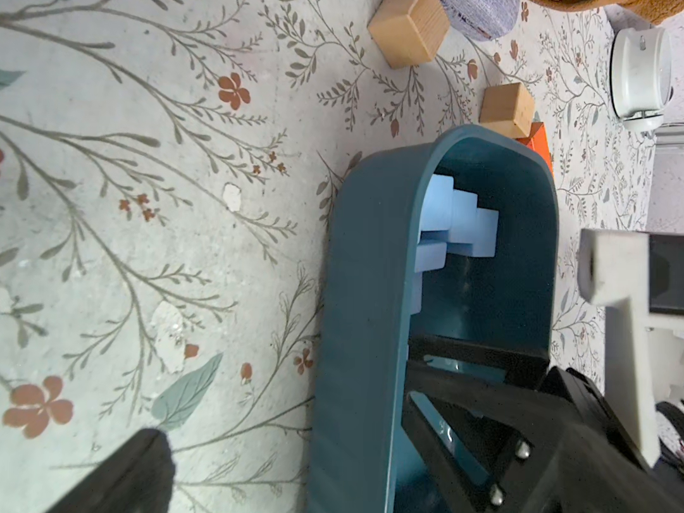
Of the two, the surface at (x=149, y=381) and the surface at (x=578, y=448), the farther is the surface at (x=149, y=381).
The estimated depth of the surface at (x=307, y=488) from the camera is 22.3cm.
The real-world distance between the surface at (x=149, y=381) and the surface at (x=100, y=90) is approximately 10.2cm.
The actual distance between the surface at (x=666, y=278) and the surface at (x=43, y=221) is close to 22.9cm.
